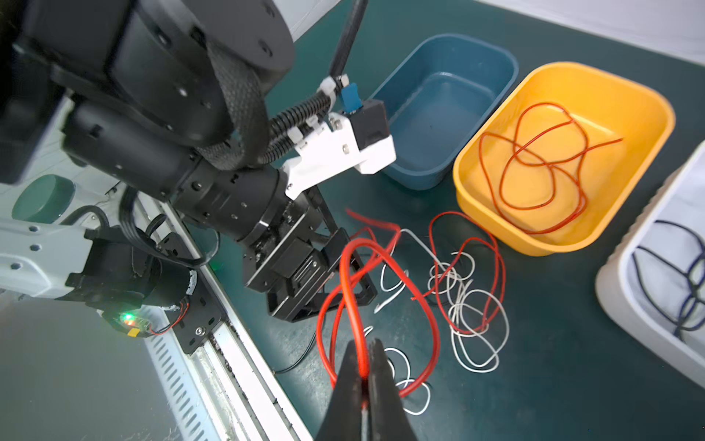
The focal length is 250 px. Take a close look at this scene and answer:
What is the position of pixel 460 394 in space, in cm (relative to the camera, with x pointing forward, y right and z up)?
(27.6, 10.7, -19.1)

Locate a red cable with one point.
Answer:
[345,290]

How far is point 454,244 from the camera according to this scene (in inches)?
13.42

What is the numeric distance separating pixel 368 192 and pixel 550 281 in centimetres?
26.4

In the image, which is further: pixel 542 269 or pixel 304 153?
pixel 542 269

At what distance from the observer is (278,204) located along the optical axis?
17.0cm

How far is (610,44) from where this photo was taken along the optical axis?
0.42m

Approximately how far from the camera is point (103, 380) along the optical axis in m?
0.37

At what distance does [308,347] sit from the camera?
32.4 cm

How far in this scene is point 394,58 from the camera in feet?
1.68

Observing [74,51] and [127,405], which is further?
[127,405]

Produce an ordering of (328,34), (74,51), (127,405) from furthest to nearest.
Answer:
(328,34)
(127,405)
(74,51)

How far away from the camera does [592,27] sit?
0.43 meters

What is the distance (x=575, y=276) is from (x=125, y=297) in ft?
1.73

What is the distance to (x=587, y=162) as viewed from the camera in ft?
1.12

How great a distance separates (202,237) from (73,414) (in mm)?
279

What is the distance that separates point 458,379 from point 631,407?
16.0 centimetres

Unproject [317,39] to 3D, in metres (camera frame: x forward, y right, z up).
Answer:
(0.595, -0.113, 0.388)
